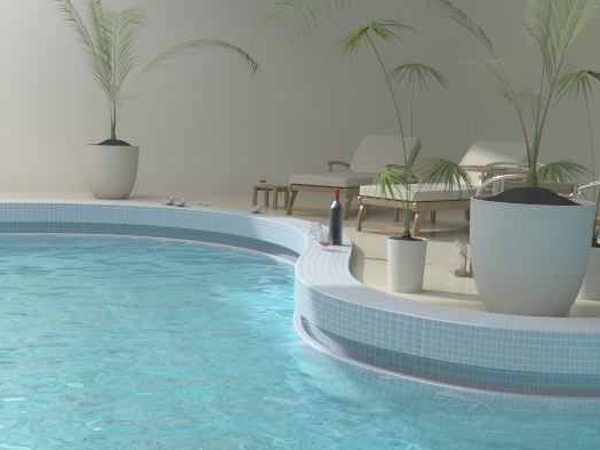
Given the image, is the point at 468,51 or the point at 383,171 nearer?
the point at 383,171

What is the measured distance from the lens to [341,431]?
14.2ft

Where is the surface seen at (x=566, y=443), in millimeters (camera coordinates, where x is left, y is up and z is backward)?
(-1105, -912, -4315)

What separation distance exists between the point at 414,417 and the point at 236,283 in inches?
138

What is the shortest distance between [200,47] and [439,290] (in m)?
7.74

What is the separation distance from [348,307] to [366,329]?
0.18 m

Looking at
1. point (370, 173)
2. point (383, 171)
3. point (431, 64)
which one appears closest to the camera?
point (383, 171)

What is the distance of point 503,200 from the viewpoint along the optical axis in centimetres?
559

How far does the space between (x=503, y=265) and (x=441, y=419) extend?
3.89ft

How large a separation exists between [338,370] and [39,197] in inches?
296

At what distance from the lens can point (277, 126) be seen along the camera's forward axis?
1384 centimetres

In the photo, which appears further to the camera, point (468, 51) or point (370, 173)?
point (468, 51)

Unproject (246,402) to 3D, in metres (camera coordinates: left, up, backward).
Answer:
(0.25, -0.82, -4.69)

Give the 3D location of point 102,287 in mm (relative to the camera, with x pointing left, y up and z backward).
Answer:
(1485, -468, -7532)

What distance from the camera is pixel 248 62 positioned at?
1359cm

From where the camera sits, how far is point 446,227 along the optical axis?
33.4ft

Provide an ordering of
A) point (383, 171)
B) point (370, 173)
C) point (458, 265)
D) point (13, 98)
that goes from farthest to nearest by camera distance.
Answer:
point (13, 98) → point (370, 173) → point (458, 265) → point (383, 171)

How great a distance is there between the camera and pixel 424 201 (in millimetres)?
9219

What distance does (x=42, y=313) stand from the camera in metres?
6.48

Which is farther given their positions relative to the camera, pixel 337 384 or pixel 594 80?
pixel 594 80

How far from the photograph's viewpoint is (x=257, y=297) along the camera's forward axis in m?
7.38

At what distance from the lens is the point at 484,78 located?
14501 millimetres

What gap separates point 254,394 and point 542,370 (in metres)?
1.39
